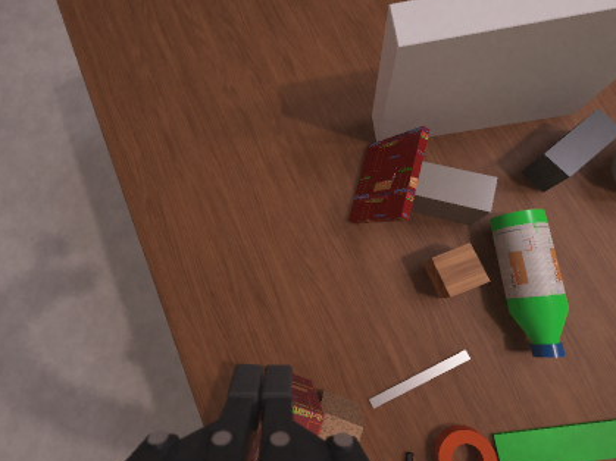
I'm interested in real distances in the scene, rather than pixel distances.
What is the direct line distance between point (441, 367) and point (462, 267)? 11.9 centimeters
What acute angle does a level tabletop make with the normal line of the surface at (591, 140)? 90 degrees
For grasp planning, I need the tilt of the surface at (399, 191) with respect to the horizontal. 54 degrees
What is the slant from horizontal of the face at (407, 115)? 90 degrees
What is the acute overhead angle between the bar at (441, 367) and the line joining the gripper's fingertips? 27 degrees
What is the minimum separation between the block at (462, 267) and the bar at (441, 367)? 6.2 centimeters
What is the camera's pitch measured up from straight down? 13 degrees
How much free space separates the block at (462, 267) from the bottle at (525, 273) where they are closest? 2.2 centimeters
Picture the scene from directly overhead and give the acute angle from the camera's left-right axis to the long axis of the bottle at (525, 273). 84 degrees
